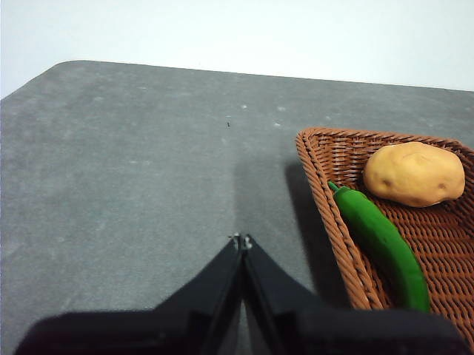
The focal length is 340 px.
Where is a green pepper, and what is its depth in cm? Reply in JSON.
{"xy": [378, 237], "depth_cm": 26.5}
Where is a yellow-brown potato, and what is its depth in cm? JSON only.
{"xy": [415, 174], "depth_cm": 31.2}
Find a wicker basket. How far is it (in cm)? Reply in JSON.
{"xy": [438, 231], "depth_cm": 31.7}
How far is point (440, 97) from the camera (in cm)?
72.8
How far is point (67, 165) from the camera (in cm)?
36.9
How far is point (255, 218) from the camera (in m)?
0.324
